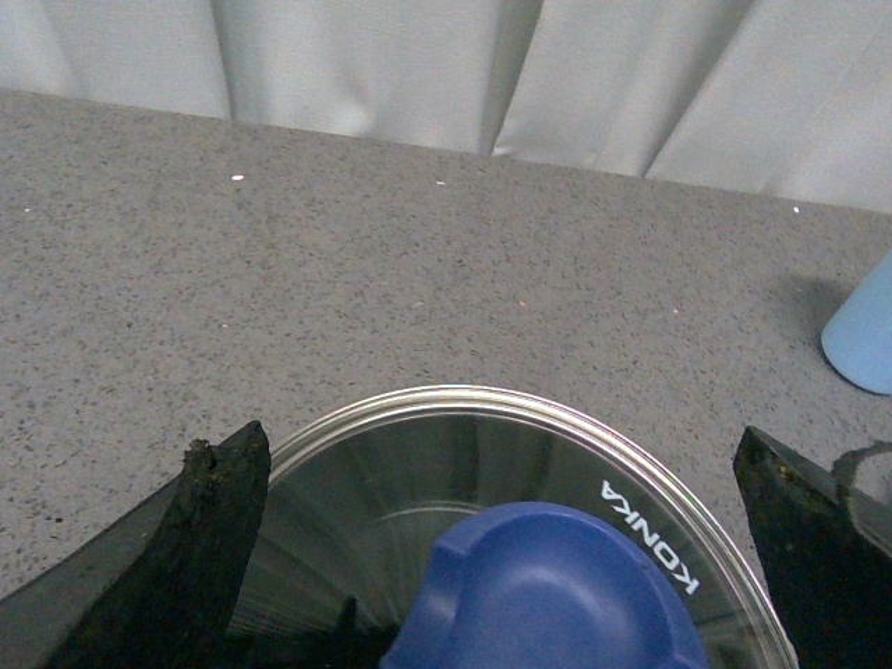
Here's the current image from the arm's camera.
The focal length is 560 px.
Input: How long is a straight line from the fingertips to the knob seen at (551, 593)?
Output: 3.0 cm
